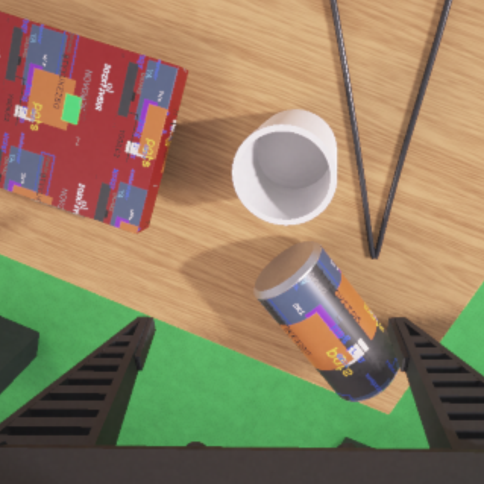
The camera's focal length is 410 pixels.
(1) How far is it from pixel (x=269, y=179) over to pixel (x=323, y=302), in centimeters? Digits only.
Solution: 10.3
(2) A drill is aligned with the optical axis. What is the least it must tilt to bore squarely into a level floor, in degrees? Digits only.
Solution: 31
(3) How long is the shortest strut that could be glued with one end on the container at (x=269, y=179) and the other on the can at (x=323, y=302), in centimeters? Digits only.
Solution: 3.7
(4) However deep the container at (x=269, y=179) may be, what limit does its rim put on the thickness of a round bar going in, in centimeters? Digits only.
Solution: 6.0
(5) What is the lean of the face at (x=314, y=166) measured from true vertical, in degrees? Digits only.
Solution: 90
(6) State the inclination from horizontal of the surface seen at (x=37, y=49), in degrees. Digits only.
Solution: 13
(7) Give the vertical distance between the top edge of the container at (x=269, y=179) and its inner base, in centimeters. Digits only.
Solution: 5.6
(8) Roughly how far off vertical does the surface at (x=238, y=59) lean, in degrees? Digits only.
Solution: 90
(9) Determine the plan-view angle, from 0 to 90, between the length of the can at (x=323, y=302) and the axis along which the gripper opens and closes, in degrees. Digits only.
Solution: 53
